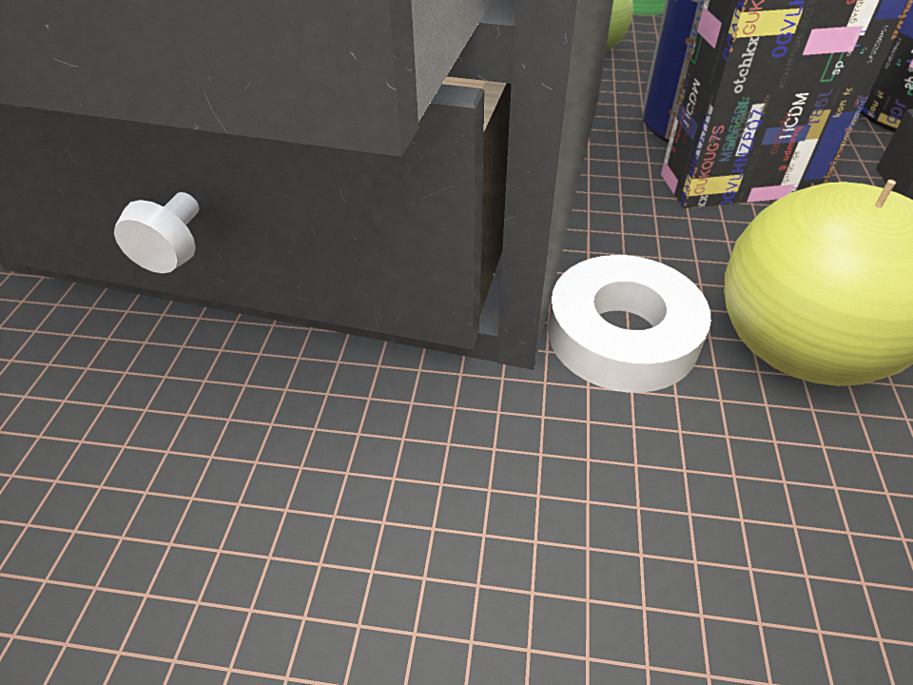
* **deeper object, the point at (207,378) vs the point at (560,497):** the point at (207,378)
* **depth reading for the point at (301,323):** 12.0 inches
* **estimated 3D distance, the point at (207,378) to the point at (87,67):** 6.6 inches
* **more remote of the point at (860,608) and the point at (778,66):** the point at (778,66)
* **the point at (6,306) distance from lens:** 12.5 inches
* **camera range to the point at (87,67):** 5.4 inches
